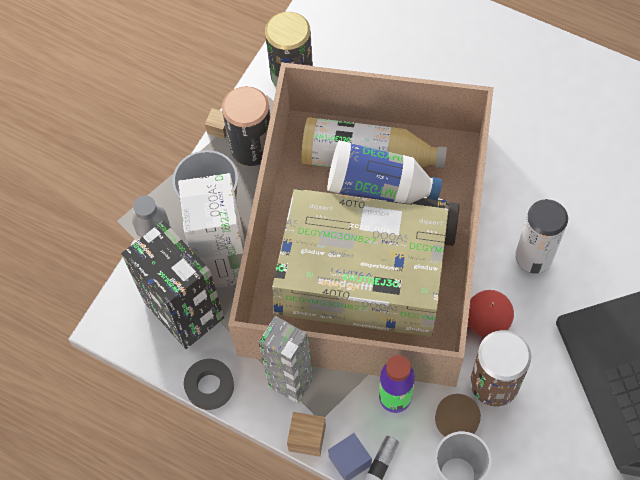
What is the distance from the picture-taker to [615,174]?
65.01 inches

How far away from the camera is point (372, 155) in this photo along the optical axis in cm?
151.4

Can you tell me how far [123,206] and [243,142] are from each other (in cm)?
79.1

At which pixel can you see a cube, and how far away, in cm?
(350,457), 144.9 cm

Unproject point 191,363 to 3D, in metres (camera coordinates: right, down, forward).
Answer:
(-0.175, 0.169, 1.550)

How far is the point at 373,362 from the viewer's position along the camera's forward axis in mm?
1487

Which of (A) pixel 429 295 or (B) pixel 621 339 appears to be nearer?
(A) pixel 429 295

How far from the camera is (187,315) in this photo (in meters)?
1.474

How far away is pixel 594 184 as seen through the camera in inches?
64.78

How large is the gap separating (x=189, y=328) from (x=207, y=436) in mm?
669

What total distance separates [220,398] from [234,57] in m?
1.148

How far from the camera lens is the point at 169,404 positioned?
2.158 m

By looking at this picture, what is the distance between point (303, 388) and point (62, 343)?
0.859m

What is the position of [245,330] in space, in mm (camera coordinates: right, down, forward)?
(-95, 116, 1451)

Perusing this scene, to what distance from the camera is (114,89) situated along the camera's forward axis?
245.5cm

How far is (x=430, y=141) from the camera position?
66.14 inches

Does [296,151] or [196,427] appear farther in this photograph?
[196,427]

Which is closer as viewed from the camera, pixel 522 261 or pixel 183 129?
pixel 522 261
